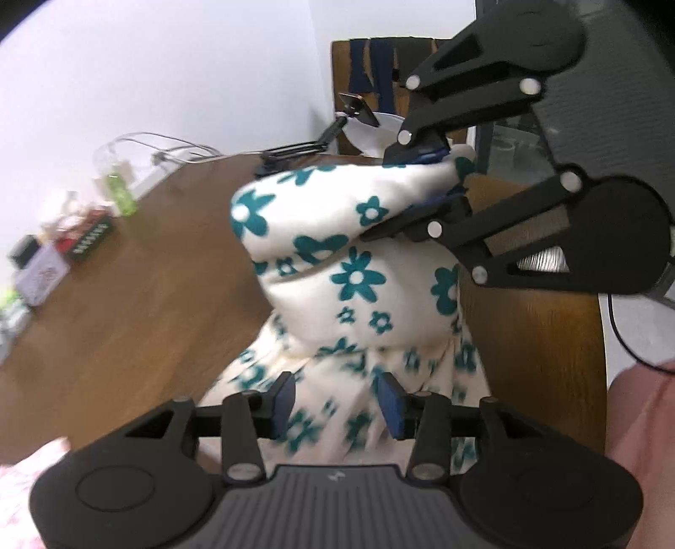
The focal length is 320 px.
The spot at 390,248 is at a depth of 15.3 centimetres.
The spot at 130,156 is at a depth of 49.8 centimetres.
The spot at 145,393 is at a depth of 23.8 centimetres.
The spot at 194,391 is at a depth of 23.6 centimetres.
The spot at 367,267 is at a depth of 15.8 centimetres.
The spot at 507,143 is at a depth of 172.3 centimetres.
